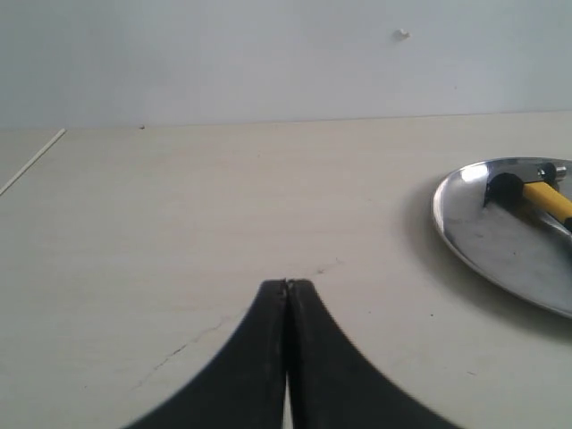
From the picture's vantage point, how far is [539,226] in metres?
0.43

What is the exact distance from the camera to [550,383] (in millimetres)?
295

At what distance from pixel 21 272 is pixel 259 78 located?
0.40 meters

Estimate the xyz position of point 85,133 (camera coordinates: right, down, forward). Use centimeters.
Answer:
(-31.0, -9.5, 68.8)

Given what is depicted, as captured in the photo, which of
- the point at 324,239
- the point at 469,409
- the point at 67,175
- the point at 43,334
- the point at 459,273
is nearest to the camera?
the point at 469,409

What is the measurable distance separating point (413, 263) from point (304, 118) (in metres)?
0.35

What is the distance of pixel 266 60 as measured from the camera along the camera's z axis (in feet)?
2.09

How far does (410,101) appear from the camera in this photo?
671 millimetres

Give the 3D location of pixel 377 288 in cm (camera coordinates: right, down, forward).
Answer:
(7.9, 8.0, 37.6)

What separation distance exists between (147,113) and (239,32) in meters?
0.20

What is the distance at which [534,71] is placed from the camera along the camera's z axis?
643 millimetres

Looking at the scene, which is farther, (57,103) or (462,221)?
(57,103)

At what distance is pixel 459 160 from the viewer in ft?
1.83

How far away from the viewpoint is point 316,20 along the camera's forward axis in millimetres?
605

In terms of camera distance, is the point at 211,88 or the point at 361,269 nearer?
the point at 361,269

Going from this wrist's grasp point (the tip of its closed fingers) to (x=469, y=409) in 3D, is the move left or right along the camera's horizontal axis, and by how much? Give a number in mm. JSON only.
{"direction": "right", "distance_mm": 116}

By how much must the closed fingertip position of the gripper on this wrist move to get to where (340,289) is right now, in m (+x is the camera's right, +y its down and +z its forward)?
(0.046, 0.049, 0.257)

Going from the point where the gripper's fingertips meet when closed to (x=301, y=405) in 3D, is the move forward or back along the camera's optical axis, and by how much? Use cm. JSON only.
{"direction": "back", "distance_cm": 4.8}

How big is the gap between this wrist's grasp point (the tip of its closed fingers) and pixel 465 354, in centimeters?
24.9

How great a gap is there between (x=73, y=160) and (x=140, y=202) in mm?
169

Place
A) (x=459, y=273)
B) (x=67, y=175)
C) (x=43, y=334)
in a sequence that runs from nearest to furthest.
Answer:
(x=43, y=334), (x=459, y=273), (x=67, y=175)

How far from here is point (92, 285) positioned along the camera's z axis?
39.9 centimetres

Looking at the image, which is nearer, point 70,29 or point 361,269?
point 361,269

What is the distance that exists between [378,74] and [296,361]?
614 mm

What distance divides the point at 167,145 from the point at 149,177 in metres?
0.09

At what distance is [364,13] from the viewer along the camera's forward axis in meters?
0.60

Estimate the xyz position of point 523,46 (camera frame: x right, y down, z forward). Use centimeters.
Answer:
(33.4, -20.8, 62.3)
